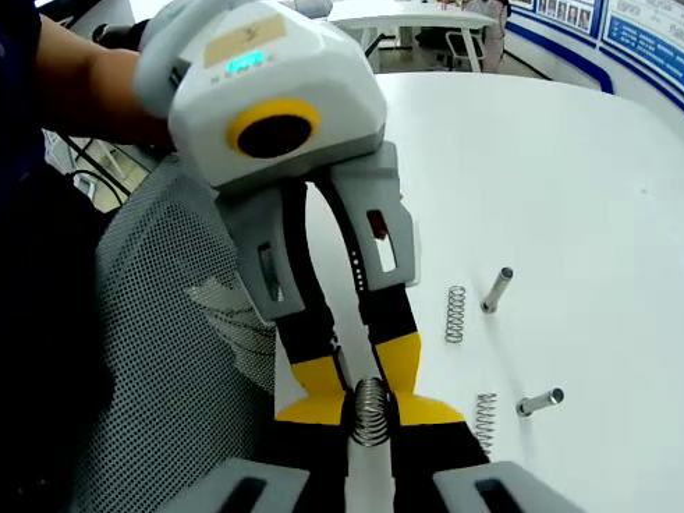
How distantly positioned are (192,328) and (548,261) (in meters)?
0.361

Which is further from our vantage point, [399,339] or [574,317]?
[574,317]

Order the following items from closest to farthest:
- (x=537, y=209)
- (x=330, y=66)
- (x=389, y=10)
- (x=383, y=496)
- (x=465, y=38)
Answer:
(x=330, y=66)
(x=383, y=496)
(x=537, y=209)
(x=465, y=38)
(x=389, y=10)

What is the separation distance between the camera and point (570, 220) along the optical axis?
288 millimetres

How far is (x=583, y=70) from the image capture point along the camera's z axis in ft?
5.307

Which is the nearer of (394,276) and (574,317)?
(394,276)

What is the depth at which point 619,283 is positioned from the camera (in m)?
0.226

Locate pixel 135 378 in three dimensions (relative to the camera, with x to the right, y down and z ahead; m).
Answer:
(-0.162, 0.092, 0.171)

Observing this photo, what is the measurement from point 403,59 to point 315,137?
3.528 metres

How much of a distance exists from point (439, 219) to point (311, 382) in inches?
9.87

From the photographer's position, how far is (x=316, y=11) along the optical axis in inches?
114.99

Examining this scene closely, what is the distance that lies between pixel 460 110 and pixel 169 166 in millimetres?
487

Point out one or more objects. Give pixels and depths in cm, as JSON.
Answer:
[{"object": "spring", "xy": [369, 411], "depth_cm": 11.1}]

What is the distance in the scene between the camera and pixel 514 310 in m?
0.241

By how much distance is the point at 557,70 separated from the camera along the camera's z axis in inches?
77.90

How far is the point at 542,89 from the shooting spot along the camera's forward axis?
0.528 metres

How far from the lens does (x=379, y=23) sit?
4.867 feet

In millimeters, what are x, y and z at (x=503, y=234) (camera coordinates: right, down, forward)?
(180, -24, 293)
